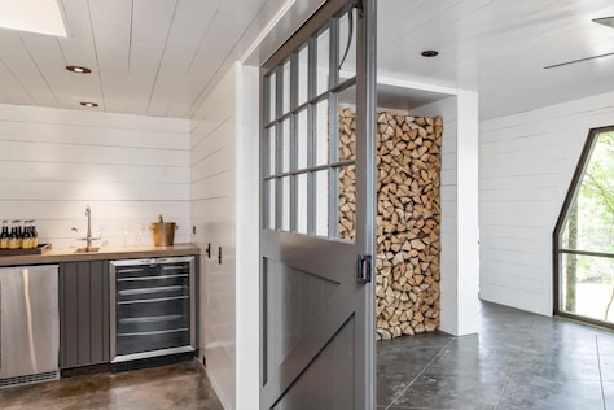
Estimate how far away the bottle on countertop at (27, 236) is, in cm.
371.9
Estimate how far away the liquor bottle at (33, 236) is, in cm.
380.8
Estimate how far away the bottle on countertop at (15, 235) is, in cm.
375.4
